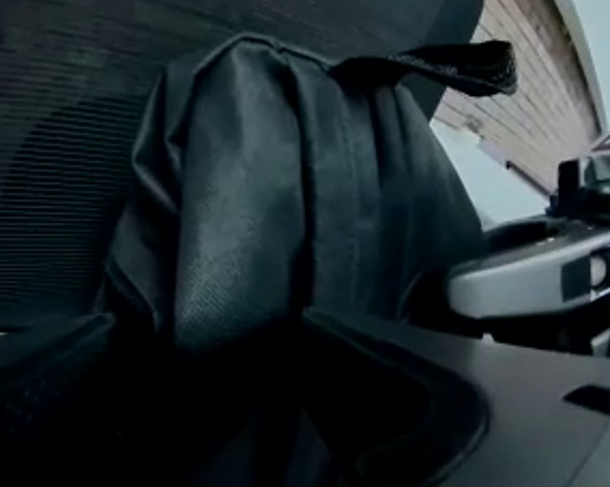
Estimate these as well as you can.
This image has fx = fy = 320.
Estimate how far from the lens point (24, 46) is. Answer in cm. 12.2 centimetres.
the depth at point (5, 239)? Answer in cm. 17.7 centimetres.
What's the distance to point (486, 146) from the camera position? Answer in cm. 140.7 centimetres.
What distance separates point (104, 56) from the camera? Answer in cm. 15.8 centimetres.
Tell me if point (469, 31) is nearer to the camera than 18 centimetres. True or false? False.
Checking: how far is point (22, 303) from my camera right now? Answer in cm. 21.1 centimetres.
